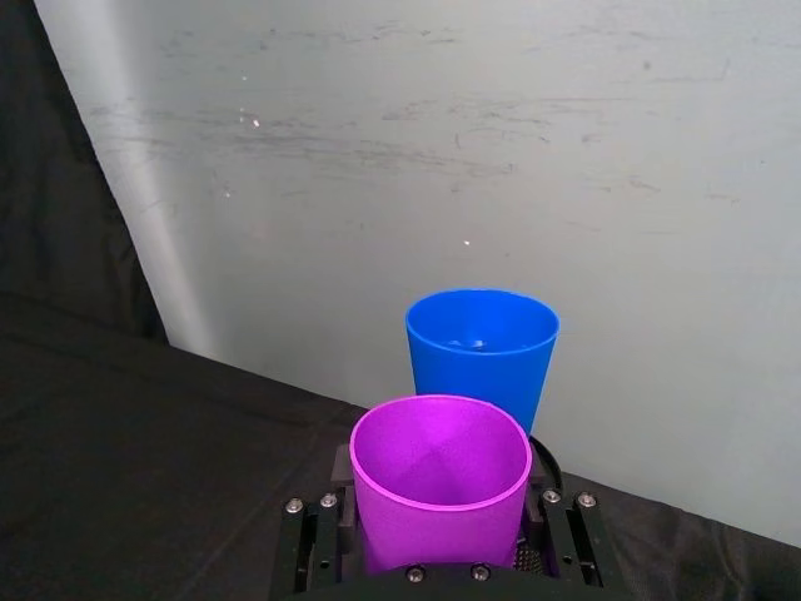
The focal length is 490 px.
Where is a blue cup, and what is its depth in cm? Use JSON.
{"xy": [459, 332], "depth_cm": 22.5}
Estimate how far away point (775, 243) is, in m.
0.49
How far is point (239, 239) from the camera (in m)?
0.83
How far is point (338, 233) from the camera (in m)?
0.73
